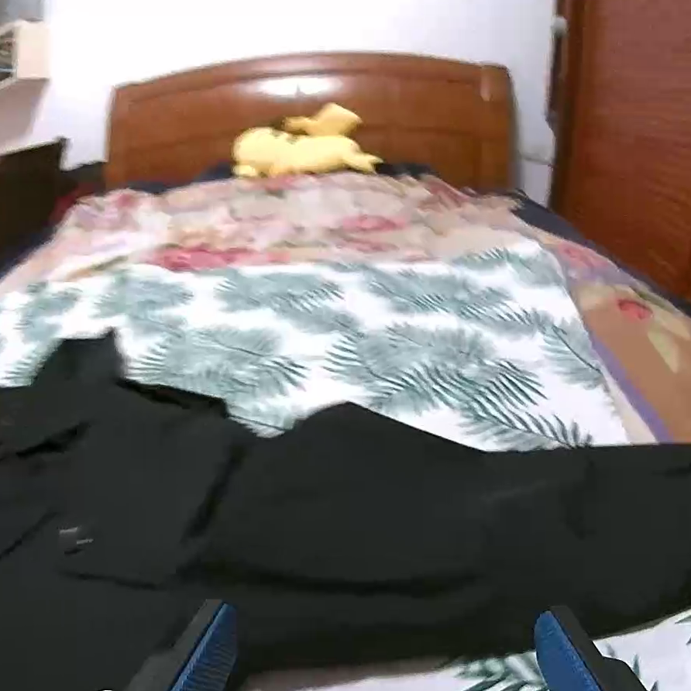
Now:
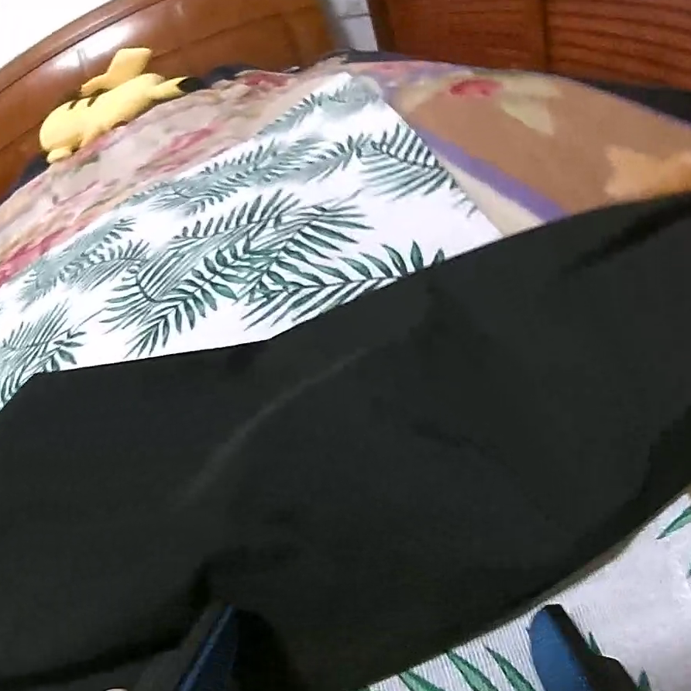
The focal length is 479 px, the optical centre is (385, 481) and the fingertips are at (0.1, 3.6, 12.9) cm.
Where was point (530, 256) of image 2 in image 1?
[646, 461]
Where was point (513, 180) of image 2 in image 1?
[644, 401]
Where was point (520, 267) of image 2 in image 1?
[640, 466]
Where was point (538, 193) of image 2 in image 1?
[657, 417]
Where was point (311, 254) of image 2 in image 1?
[505, 399]
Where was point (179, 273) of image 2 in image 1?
[398, 364]
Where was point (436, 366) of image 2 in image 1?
[589, 507]
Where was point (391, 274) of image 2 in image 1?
[558, 439]
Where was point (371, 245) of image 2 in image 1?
[545, 411]
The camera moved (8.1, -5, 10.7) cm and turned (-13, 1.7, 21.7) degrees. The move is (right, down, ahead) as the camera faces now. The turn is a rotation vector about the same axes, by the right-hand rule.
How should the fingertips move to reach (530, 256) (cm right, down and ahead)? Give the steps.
Match in image 1: (646, 461)
Lens distortion: too large to triangulate
Depth by eye ≈ 16.7 cm
Right of the camera ≈ 5.7 cm
Down from the camera ≈ -8.8 cm
Offset = (right, down, depth) − fingertips = (5.7, -8.8, 16.7) − (0.1, 3.6, 12.9) = (5.6, -12.4, 3.8) cm
Between the fingers? no
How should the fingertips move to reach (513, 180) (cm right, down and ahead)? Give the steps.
Match in image 1: (644, 401)
Lens distortion: too large to triangulate
Depth by eye ≈ 22.5 cm
Right of the camera ≈ 7.2 cm
Down from the camera ≈ -17.0 cm
Offset = (right, down, depth) − fingertips = (7.2, -17.0, 22.5) − (0.1, 3.6, 12.9) = (7.1, -20.6, 9.6) cm
Between the fingers? no
